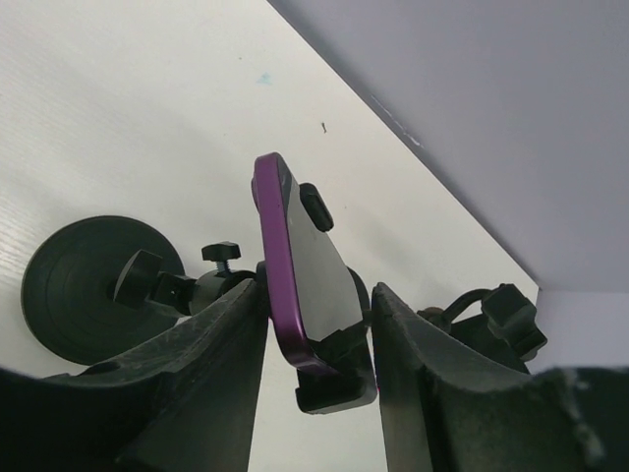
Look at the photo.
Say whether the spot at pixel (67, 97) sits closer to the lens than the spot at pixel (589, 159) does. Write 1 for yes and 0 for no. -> 1
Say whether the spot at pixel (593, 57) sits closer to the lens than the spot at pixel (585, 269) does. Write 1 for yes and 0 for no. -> 1
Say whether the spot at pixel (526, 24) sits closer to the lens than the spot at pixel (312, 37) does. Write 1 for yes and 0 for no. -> 1
